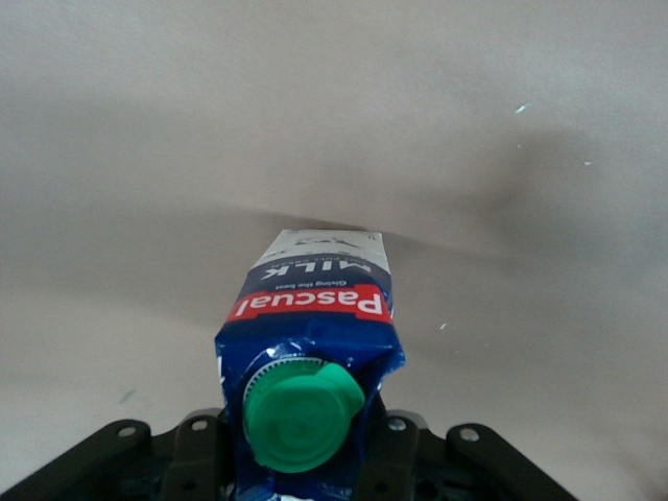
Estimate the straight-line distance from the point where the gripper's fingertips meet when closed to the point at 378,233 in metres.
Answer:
0.177

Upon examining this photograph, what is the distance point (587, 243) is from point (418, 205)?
0.148 m

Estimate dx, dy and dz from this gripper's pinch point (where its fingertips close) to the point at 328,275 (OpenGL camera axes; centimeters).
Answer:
(0.7, 5.4, -0.7)

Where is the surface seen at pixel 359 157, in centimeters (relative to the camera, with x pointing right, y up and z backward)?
(1.6, 7.2, -29.8)

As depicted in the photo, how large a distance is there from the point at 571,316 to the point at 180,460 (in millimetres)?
355

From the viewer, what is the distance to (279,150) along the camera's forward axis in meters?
0.294

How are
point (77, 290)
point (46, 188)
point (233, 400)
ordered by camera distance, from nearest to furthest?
point (233, 400)
point (46, 188)
point (77, 290)

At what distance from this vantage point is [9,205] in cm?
29.6

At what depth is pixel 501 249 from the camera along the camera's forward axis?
328 mm

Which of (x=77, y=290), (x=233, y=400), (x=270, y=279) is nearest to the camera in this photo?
(x=233, y=400)

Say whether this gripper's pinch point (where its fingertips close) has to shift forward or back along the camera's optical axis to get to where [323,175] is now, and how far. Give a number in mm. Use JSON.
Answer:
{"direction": "forward", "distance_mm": 137}

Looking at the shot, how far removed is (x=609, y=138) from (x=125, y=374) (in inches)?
17.20

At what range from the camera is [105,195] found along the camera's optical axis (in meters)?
0.298

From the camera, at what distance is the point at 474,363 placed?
0.364 meters

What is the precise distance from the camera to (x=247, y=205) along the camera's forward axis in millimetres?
306

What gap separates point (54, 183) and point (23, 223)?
1.67 inches

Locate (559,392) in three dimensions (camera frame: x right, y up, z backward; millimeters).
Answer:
(211, -131, -380)

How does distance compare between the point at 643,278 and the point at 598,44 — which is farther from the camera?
the point at 643,278

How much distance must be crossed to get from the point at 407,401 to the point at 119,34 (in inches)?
14.42

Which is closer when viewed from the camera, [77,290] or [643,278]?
[77,290]

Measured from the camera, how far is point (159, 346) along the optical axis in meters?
0.342

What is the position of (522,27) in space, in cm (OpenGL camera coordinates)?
(12.7, 15.6, -27.5)

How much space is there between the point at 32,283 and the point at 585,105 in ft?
1.456

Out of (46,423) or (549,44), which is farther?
(46,423)

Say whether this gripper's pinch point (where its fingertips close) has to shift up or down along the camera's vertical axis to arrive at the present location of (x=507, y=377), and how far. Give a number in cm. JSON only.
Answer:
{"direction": "down", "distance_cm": 5.1}

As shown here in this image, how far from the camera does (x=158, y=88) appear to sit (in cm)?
27.6

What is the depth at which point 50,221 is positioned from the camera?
0.302 metres
